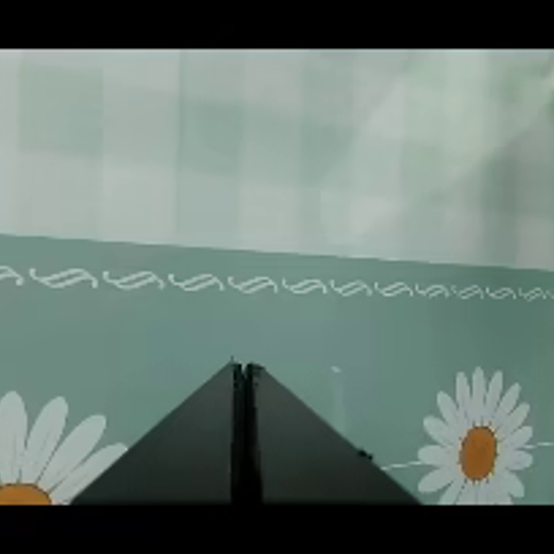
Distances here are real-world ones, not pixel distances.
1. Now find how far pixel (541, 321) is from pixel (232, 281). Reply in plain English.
About 26.2 cm apart.
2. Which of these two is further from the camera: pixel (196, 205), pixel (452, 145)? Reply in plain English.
The farther one is pixel (452, 145).
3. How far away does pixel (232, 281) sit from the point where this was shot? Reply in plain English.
About 34.7 cm.
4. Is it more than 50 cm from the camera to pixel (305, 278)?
Nope
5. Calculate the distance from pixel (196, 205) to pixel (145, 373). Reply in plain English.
Around 9.0 cm, point to point.
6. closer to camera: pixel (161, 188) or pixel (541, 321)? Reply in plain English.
Pixel (161, 188) sits closer.
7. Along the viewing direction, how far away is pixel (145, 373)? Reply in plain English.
Depth: 31.7 cm.
